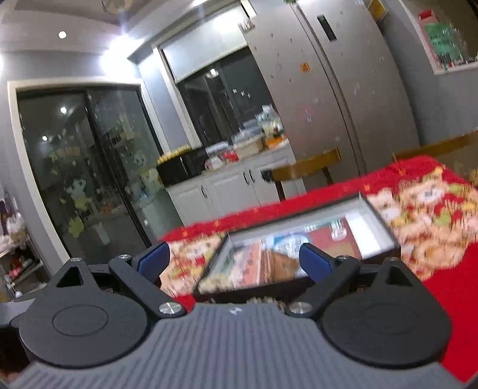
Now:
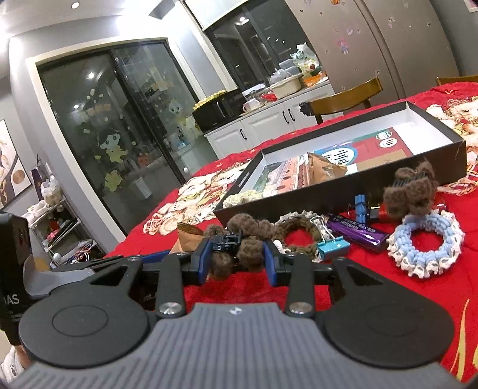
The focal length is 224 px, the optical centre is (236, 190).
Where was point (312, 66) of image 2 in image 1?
[275, 128]
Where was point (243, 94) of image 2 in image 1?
[207, 152]
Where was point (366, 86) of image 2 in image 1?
[326, 156]
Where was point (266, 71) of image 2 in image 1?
[230, 127]
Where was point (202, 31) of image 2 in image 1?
[174, 83]
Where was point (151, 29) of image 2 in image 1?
[126, 74]
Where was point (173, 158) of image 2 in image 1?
[134, 209]
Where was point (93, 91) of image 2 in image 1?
[65, 132]
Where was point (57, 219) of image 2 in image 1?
[19, 256]
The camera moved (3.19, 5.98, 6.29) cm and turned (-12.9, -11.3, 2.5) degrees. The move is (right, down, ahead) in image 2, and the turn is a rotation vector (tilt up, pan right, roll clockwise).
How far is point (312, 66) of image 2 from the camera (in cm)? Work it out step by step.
In image 1: (275, 128)
Lens distortion: too large to triangulate
Estimated depth ≈ 157.9 cm
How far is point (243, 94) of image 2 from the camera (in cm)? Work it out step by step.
In image 1: (207, 152)
Lens distortion: too large to triangulate
Estimated depth ≈ 212.7 cm
